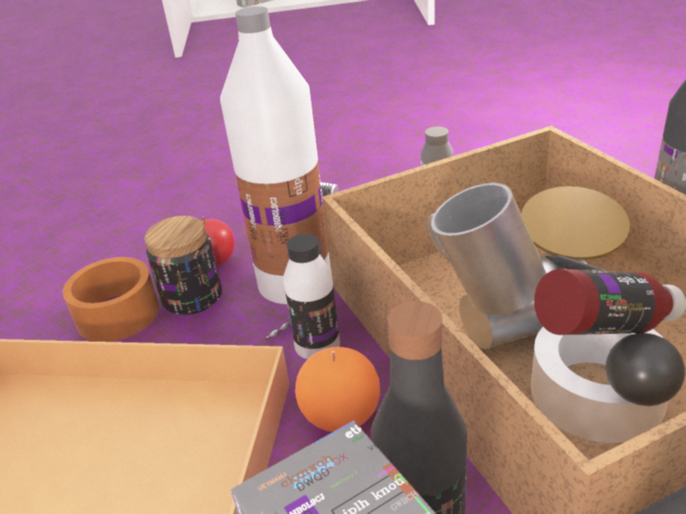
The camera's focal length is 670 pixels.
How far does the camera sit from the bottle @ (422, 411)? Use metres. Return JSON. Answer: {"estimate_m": 0.386}
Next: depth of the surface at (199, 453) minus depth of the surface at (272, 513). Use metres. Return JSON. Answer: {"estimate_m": 0.280}
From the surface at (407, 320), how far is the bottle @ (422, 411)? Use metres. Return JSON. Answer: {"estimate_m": 0.058}
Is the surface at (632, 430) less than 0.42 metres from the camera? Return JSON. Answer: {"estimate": false}
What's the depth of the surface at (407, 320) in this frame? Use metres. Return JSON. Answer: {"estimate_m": 0.367}
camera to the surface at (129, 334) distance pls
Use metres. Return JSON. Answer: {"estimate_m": 0.736}
